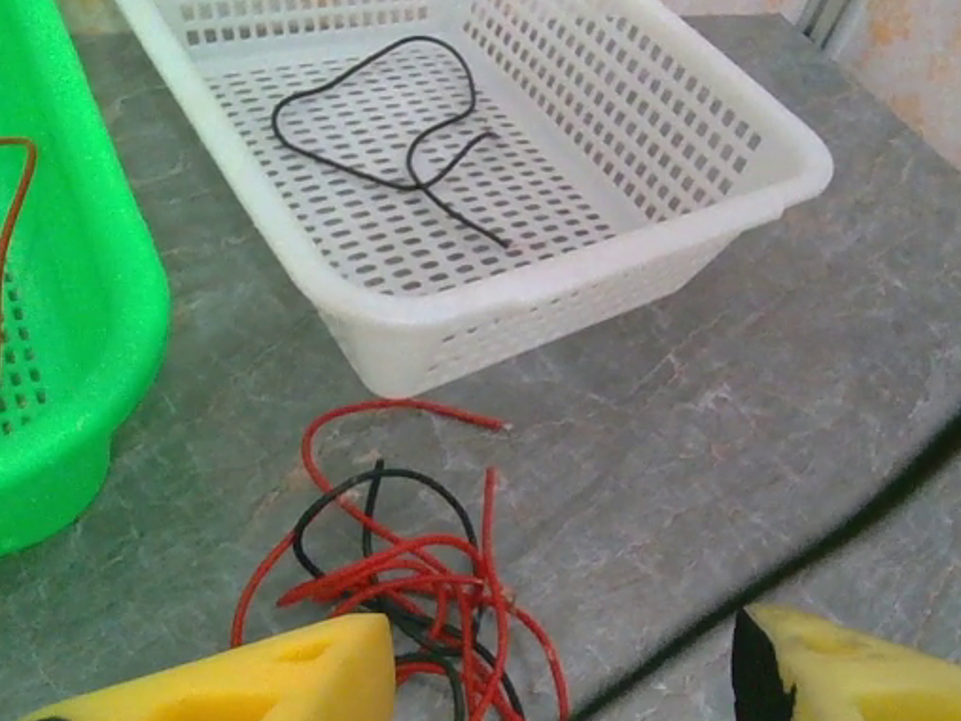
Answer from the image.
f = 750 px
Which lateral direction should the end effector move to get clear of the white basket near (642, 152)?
Left.
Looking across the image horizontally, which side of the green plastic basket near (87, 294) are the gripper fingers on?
Right.
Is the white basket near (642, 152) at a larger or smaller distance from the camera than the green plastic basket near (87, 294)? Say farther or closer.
Farther.
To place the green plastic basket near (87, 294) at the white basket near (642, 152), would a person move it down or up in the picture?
Up.
